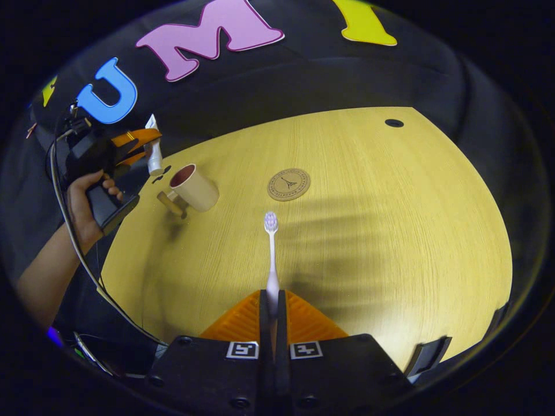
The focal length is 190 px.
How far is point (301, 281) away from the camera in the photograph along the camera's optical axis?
0.813ft

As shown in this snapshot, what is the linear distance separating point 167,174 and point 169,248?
0.41m

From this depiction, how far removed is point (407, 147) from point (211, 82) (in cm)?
55.2

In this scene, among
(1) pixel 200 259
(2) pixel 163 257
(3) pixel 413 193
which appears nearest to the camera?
(3) pixel 413 193

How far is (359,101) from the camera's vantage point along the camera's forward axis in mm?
450

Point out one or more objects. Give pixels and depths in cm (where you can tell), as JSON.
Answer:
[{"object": "toothbrush", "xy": [271, 253]}, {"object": "cup", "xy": [193, 186], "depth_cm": 35.8}, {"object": "coaster", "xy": [288, 184], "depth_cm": 37.7}, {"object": "worktop", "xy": [385, 231], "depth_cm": 24.7}]

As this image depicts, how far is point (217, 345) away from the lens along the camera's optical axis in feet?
0.20

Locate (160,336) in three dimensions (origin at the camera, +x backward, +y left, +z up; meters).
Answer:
(-0.234, 0.237, -0.302)

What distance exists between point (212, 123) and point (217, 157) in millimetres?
158

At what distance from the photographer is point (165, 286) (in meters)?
0.31

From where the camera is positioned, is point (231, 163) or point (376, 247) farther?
point (231, 163)

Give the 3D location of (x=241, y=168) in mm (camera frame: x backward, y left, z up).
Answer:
(-472, 92, 118)

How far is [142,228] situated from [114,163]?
16.02 inches

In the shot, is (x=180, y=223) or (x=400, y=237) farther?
(x=180, y=223)

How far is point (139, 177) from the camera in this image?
2.440ft

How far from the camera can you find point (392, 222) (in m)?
0.25

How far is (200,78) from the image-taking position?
0.38 m

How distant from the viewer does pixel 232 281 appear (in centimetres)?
28.1
